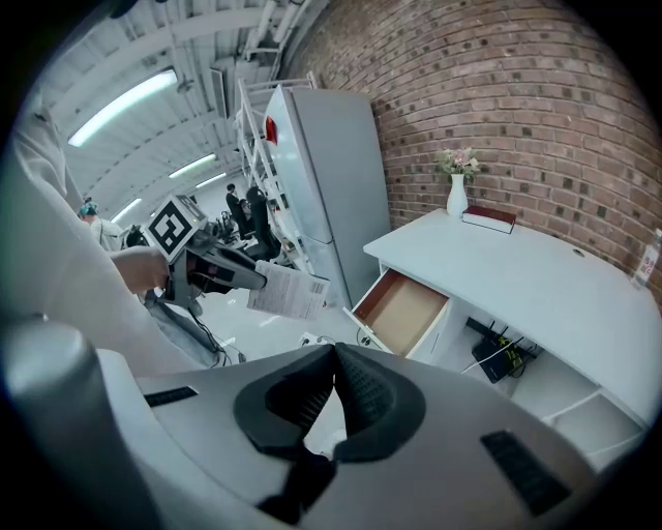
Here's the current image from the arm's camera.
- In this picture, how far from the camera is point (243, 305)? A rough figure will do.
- 1.89 metres.
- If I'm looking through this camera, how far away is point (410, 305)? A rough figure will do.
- 0.63 metres.
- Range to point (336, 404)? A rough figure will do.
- 0.78 metres.
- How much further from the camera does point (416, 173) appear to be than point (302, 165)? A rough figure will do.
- 0.14 metres.
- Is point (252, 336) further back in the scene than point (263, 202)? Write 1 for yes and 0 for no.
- 0
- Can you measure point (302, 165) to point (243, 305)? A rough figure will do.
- 1.89 metres.
